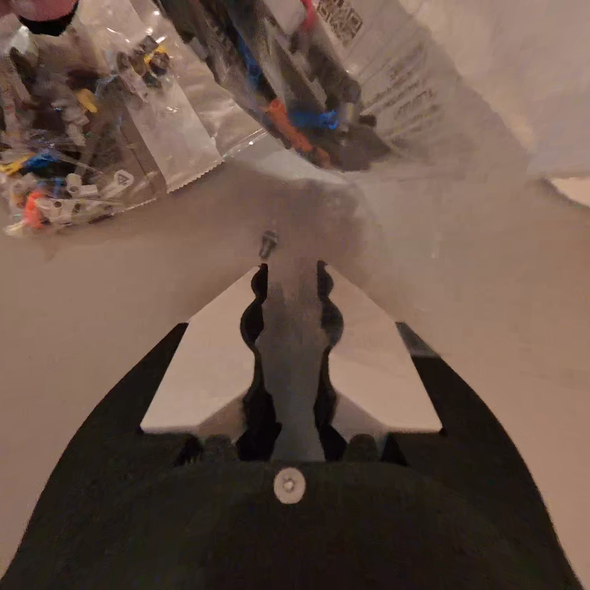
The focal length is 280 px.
**dist the spot at pixel <16, 101> to the spot at pixel <259, 443> (centimetres)?**
28

**How far is the spot at pixel <259, 443> from me, looking through this camera (centimetres)?**
15

**How far into the scene is the spot at pixel <219, 53>, counting from the camera (centimetres)?**
11

**The spot at pixel <476, 362> and the spot at pixel <567, 310>: distance (centimetres)?**
6

**Find the distance between the spot at pixel <476, 362> and the camera. Measure in centimetres.**
15

**Less than 34 cm from the camera: is that where the spot at pixel <16, 101> is?**
yes

